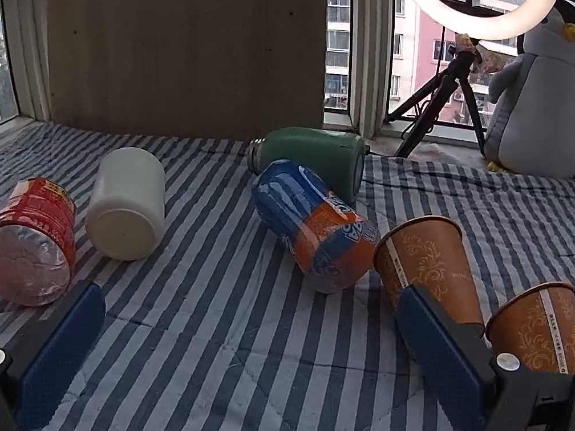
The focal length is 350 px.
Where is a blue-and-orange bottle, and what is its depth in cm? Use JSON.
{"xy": [316, 226], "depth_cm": 24.8}
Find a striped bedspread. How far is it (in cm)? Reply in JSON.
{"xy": [248, 414], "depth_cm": 17.5}
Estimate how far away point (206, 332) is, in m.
0.234
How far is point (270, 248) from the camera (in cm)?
31.5
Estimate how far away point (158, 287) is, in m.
0.275
